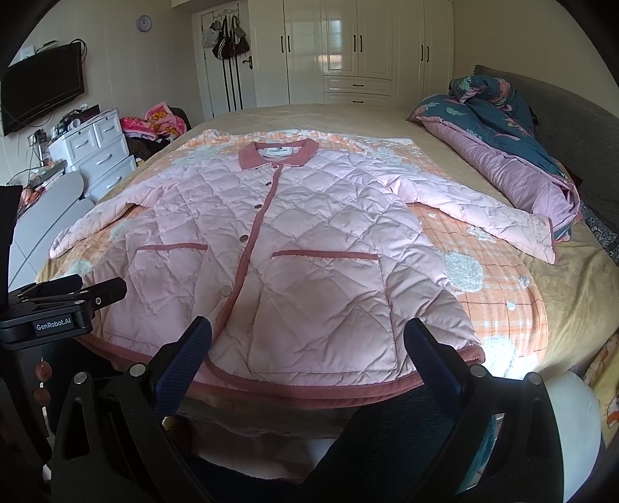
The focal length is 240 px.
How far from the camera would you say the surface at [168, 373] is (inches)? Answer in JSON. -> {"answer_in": 2.6}
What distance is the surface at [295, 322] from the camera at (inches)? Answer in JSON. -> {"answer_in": 9.3}
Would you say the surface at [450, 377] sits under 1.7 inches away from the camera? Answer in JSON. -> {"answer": false}
